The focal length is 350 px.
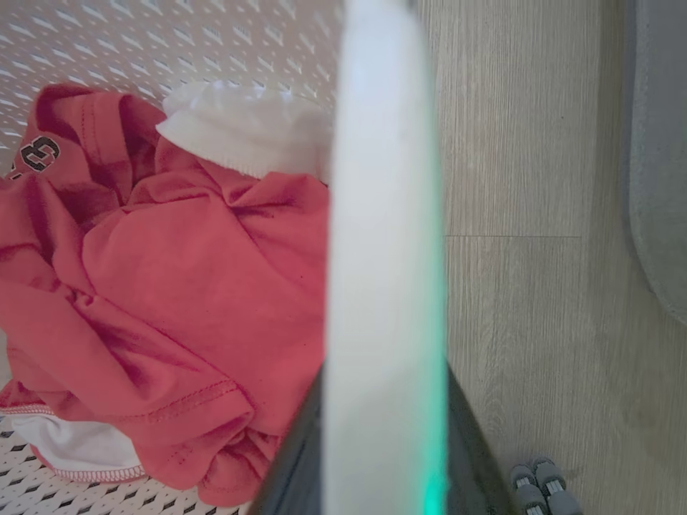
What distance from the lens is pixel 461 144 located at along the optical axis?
36.4 cm

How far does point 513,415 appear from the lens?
1.132 feet

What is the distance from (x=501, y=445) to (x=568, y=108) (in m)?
0.354

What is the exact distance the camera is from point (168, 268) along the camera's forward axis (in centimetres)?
17.8

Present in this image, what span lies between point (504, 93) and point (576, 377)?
301mm

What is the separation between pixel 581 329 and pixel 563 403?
7.7cm

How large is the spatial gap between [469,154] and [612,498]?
38.4cm

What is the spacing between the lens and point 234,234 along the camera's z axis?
6.93 inches

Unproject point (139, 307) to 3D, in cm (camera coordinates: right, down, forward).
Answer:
(-9.9, 2.4, 18.3)

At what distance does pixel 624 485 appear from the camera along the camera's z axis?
1.078 ft

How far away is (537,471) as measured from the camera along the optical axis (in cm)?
33.9

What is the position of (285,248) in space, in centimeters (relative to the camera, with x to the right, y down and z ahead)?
(-2.9, -0.5, 18.1)

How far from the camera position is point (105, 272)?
0.594 ft

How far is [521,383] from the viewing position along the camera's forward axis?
0.343 metres

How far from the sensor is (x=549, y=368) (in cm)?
33.7

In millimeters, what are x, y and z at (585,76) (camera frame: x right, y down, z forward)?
(247, -185, 331)

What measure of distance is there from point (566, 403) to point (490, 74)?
1.146 ft

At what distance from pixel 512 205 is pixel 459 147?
8.2cm
